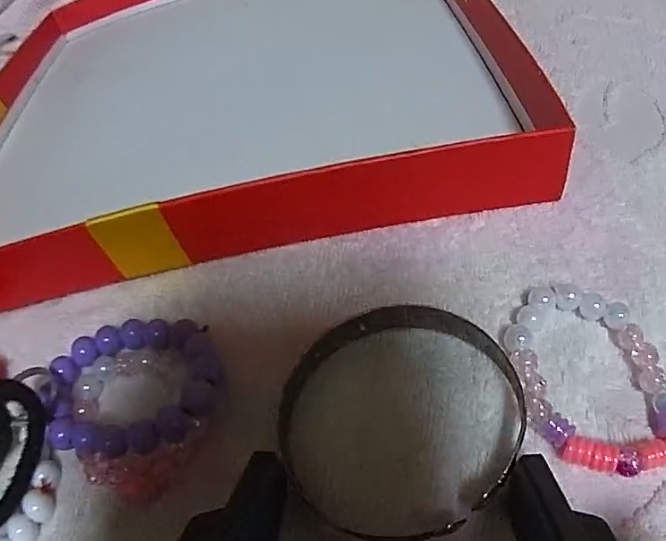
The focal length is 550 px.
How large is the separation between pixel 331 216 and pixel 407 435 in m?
0.07

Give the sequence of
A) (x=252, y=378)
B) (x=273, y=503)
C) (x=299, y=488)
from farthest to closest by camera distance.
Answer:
(x=252, y=378)
(x=299, y=488)
(x=273, y=503)

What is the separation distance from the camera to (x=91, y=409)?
0.495 feet

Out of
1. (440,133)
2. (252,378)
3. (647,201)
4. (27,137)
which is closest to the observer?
(252,378)

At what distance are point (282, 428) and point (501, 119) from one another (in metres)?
0.14

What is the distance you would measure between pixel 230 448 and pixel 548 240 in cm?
11.4

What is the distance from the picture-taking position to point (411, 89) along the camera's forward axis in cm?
21.8

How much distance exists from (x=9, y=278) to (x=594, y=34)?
0.29m

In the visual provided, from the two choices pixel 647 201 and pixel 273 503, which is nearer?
pixel 273 503

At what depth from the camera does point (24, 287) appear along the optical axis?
0.18 meters

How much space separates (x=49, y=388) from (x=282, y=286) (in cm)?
8.1

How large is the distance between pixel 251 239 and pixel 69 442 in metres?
0.08

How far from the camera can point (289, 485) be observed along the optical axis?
0.421 ft

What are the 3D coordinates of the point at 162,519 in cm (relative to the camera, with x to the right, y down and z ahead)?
(-4.6, 6.3, 12.8)

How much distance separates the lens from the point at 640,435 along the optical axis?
0.394ft

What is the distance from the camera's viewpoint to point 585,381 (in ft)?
0.43

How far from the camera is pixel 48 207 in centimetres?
21.3

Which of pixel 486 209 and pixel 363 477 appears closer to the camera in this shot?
pixel 363 477

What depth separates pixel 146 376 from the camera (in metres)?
0.15

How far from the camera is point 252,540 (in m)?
0.09

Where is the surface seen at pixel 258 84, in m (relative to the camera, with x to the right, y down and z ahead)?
(-0.035, -0.084, 0.238)

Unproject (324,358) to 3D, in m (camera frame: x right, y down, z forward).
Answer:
(-0.002, 0.024, 0.150)

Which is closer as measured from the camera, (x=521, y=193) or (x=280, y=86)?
(x=521, y=193)
